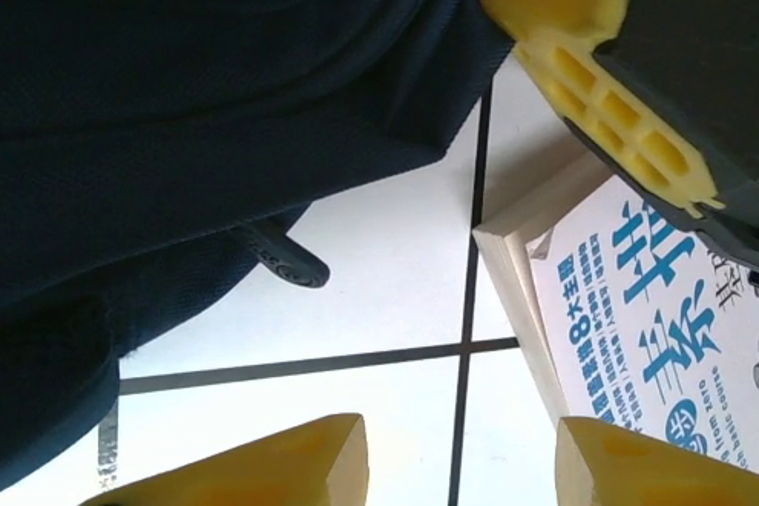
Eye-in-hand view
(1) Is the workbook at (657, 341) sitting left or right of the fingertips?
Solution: Right.
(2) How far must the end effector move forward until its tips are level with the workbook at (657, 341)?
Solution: 113 mm.
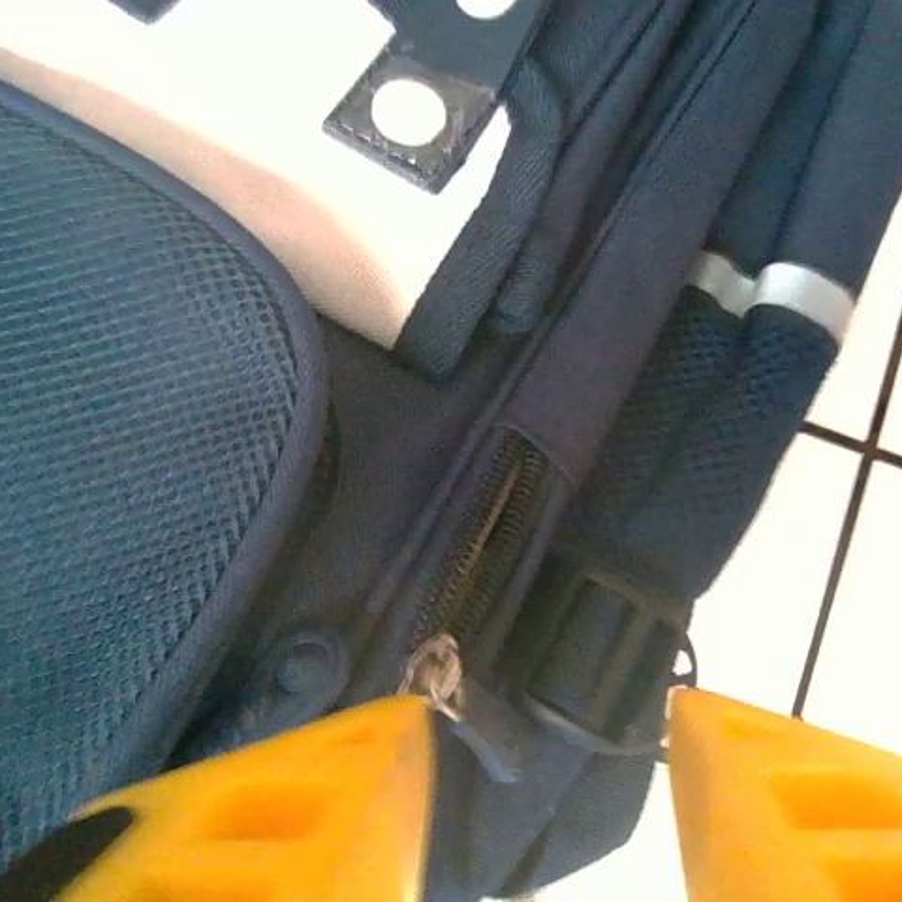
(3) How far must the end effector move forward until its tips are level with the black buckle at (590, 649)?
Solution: 47 mm.
